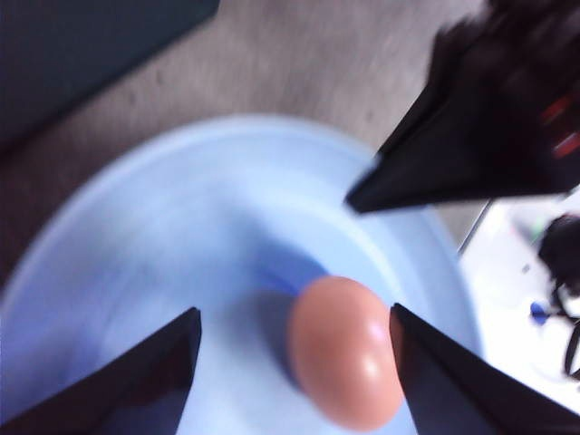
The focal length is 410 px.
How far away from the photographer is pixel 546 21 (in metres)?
0.145

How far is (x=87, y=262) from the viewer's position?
0.554ft

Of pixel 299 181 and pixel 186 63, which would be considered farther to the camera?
pixel 186 63

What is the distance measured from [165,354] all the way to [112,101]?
0.736 ft

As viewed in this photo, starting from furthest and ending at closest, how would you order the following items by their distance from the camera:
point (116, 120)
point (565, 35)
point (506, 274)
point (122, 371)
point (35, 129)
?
point (506, 274) > point (116, 120) > point (35, 129) > point (565, 35) > point (122, 371)

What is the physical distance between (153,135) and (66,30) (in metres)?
0.085

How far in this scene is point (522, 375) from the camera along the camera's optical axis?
0.330m

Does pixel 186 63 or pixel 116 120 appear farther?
pixel 186 63

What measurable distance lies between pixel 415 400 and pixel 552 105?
0.110 metres

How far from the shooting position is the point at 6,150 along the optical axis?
0.240 m

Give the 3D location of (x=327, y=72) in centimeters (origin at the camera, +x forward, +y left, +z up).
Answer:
(34.1, -2.1, 12.0)

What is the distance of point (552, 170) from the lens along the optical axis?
151mm

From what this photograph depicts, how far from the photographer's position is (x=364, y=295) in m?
0.182

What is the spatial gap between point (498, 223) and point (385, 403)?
25.6 cm

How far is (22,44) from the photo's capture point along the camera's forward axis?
0.829 feet

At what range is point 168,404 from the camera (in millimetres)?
99

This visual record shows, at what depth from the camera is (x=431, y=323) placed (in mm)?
215

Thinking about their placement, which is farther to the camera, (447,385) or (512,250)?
(512,250)

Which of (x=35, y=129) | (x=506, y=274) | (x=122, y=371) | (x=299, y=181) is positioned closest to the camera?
(x=122, y=371)

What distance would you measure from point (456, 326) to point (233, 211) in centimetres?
13.1

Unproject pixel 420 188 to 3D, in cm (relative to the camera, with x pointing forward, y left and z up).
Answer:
(17.4, -5.0, 1.2)

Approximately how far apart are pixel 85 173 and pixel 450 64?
0.700 ft

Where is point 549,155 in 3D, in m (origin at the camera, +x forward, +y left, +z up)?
(0.150, -0.090, 0.022)
